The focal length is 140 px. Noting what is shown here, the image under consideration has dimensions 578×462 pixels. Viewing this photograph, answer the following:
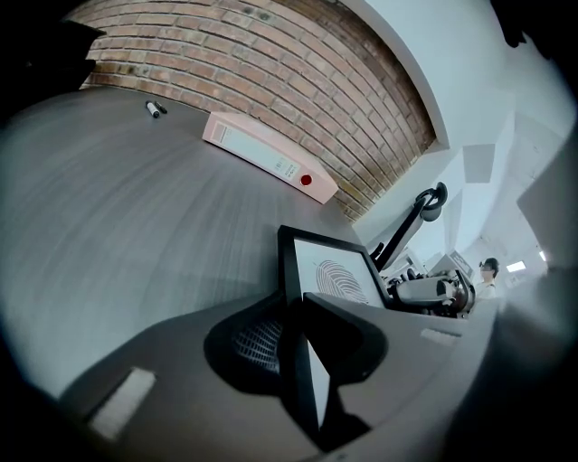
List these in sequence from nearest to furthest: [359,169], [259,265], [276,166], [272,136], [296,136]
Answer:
[259,265]
[276,166]
[272,136]
[296,136]
[359,169]

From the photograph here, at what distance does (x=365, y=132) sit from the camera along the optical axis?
504 mm

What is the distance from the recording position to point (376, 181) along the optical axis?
0.71 metres

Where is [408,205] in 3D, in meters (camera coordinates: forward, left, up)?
(0.630, -0.686, 0.143)

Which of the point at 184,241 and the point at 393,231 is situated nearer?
the point at 184,241

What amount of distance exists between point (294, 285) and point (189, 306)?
0.08 meters

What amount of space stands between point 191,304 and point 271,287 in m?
0.07

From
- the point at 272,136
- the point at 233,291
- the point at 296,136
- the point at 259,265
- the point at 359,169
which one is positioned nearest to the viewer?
the point at 233,291

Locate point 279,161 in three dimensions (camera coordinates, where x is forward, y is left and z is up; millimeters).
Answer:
(263, 21, 144)

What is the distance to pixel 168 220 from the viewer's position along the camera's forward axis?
0.320ft

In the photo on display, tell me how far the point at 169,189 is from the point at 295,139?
0.55m

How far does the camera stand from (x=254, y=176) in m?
0.24

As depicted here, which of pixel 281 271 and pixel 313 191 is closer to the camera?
pixel 281 271

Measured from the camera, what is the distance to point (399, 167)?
64.5cm

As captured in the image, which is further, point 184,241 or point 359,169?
point 359,169

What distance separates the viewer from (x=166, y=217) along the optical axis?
0.10m

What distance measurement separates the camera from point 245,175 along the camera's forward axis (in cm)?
21.9

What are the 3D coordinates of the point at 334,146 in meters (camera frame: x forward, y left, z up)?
(0.549, -0.207, 0.391)

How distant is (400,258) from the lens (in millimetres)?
1481

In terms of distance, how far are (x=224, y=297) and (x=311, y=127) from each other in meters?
0.64

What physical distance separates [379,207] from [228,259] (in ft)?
3.15

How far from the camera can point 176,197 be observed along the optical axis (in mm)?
116

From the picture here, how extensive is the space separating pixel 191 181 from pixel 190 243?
0.299ft
